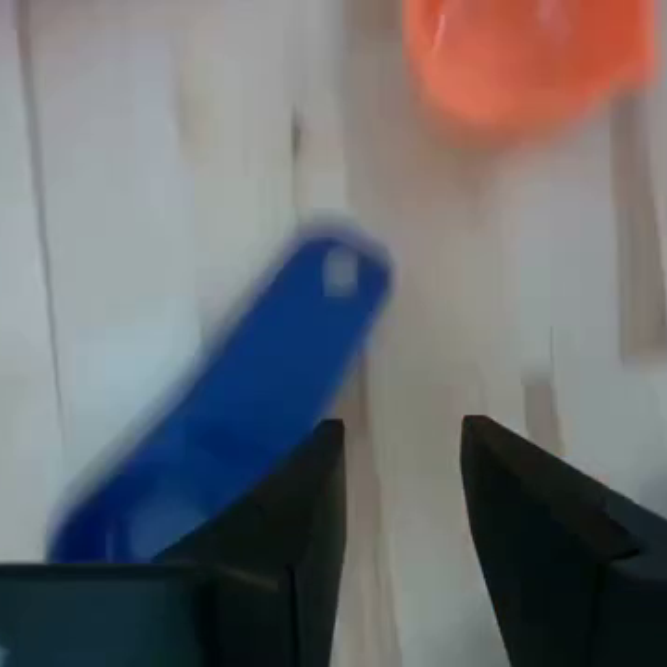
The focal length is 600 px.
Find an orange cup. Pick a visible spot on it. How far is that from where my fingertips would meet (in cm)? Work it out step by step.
Where the fingertips would meet: at (404, 444), depth ≈ 11.0 cm
Orange cup: at (521, 62), depth ≈ 15.0 cm
Ahead = object depth − fingertip depth = 15.0 − 11.0 = 4.0 cm
Right of the fingertips ≈ 3.3 cm
Down from the fingertips ≈ -8.9 cm
Straight-line distance = √(ahead² + right² + down²) = √(4.0² + 3.3² + (-8.9)²) = 10.3 cm
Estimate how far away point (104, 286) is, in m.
0.175
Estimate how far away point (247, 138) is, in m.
0.174
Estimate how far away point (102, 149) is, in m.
0.174
